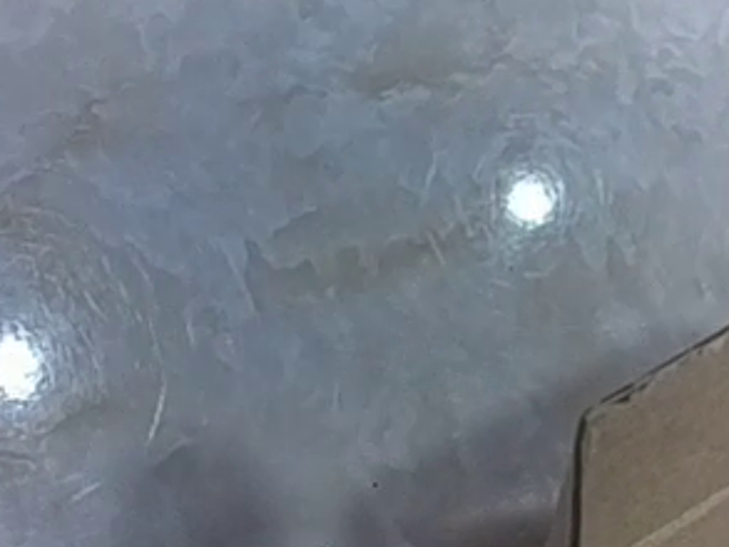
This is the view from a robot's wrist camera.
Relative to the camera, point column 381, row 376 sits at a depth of 23.4 cm.
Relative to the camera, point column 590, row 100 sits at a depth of 27.2 cm.
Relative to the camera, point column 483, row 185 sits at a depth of 25.4 cm.
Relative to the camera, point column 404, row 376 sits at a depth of 23.6 cm.
